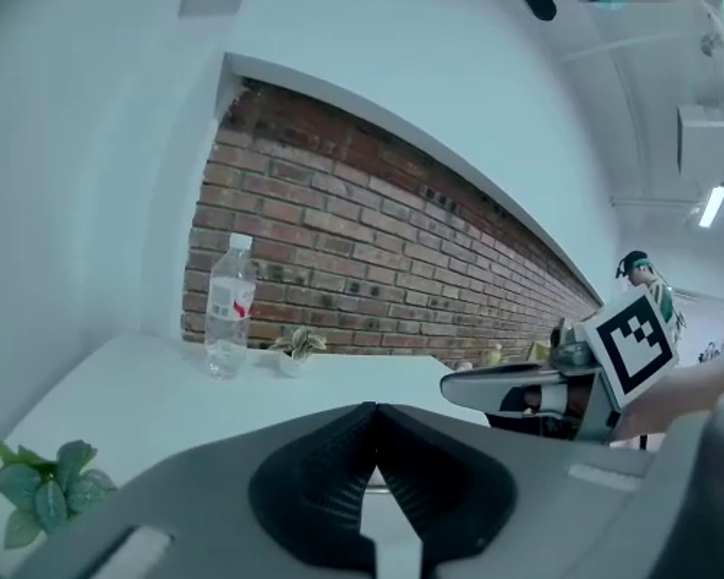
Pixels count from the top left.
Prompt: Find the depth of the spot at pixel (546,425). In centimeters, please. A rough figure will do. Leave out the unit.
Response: 14

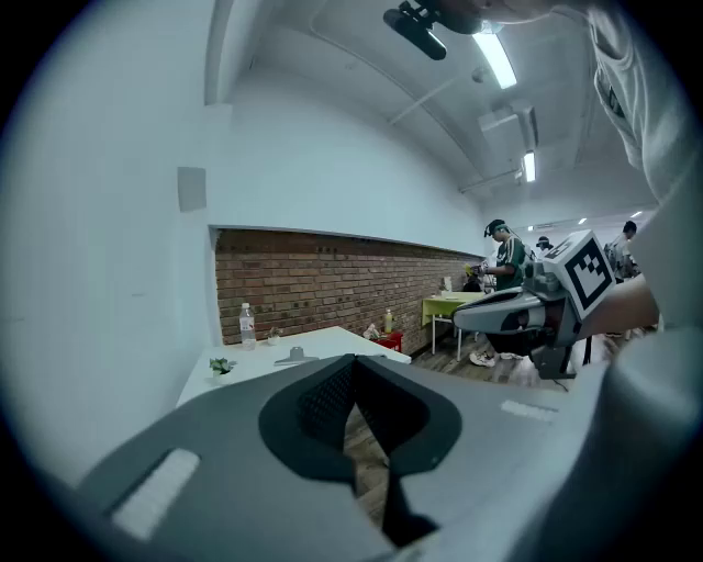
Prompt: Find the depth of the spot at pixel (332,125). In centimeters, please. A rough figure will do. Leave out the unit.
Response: 118

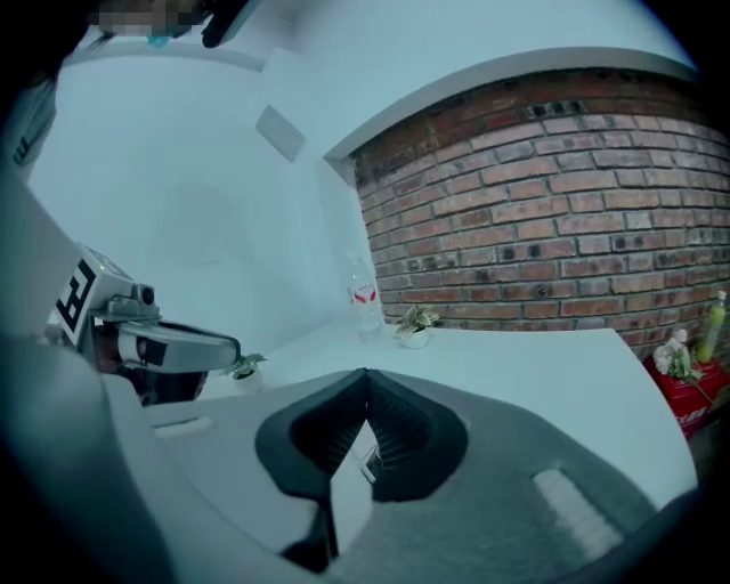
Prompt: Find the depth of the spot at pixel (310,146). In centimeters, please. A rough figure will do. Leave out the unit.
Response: 55

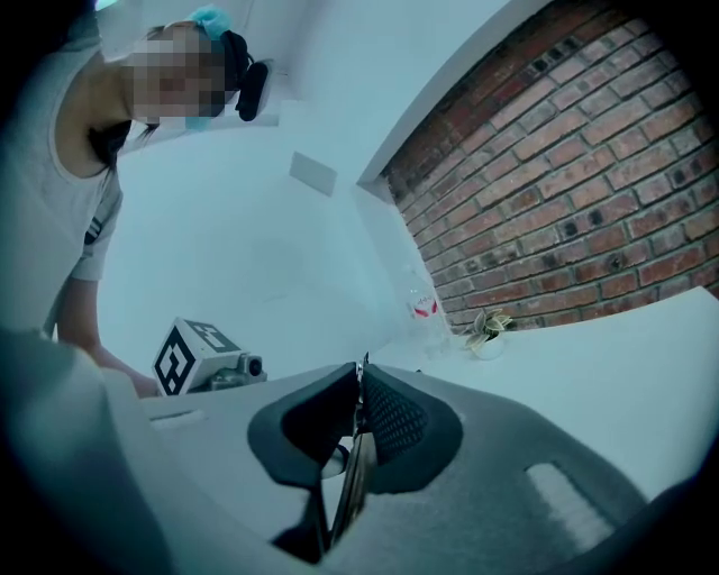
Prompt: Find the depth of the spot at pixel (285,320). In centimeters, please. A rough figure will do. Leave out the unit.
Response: 55

